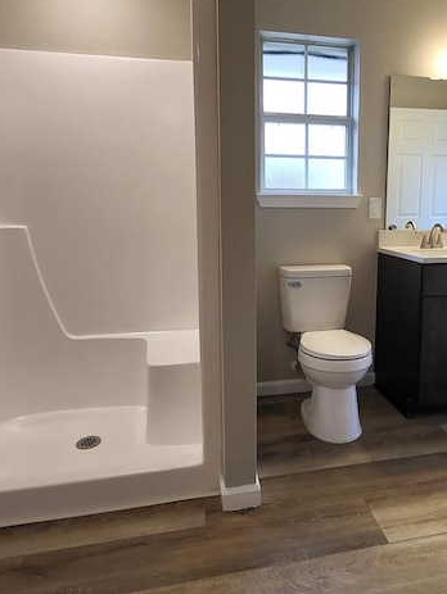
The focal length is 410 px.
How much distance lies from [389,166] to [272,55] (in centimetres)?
90

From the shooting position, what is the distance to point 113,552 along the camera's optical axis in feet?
4.78

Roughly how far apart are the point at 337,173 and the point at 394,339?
100 cm

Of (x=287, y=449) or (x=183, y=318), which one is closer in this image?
(x=287, y=449)

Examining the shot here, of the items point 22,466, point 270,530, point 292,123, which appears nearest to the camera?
point 270,530

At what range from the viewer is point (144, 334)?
2.23 metres

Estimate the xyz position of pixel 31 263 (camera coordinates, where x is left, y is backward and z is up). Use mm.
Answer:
(886, -2138, 184)

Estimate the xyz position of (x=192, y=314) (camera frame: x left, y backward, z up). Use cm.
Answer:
(14, -227, -7)

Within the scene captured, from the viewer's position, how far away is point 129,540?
150cm

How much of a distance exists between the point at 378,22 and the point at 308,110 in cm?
62

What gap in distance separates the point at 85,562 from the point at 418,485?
120cm

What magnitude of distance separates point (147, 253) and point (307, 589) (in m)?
1.58

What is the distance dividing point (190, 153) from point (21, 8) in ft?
3.32

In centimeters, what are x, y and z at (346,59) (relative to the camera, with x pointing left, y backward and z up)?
(-72, -217, 138)

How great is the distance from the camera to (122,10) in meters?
2.04

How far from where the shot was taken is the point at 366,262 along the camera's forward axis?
7.67 ft

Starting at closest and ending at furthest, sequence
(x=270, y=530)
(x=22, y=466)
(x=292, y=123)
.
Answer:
(x=270, y=530) < (x=22, y=466) < (x=292, y=123)

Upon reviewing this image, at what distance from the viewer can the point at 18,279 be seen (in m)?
2.13

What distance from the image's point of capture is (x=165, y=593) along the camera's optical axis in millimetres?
1286

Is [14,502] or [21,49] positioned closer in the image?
[14,502]

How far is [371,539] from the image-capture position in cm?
138

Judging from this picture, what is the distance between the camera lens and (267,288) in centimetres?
232

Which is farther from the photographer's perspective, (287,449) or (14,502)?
(287,449)
